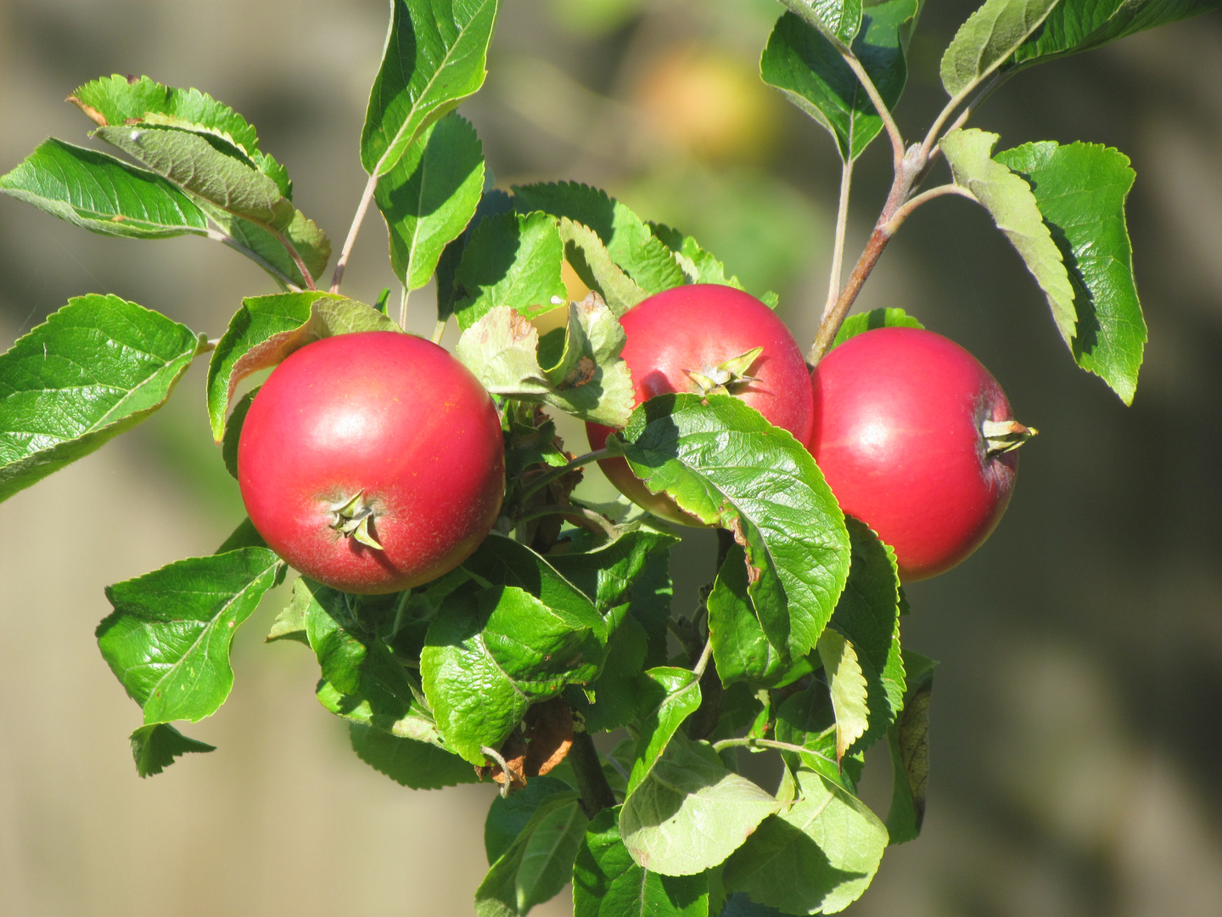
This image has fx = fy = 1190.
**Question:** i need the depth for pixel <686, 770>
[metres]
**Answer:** roughly 0.318m

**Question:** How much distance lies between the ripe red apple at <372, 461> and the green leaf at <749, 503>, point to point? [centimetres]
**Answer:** roughly 8.5cm

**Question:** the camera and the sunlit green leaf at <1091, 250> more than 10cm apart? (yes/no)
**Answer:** yes

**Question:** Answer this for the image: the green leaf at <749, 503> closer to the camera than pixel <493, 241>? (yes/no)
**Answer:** yes

